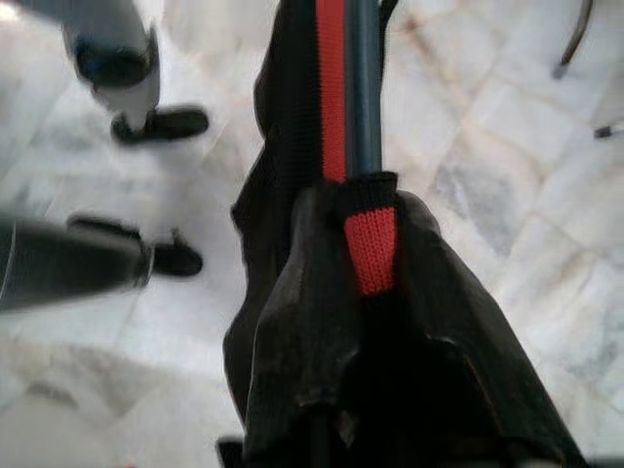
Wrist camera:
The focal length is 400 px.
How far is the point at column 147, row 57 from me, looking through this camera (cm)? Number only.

44

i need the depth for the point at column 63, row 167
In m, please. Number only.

0.73

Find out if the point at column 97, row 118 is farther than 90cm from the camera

No.

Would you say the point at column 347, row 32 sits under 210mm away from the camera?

Yes.

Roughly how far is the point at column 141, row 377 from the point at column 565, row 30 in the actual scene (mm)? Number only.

1160

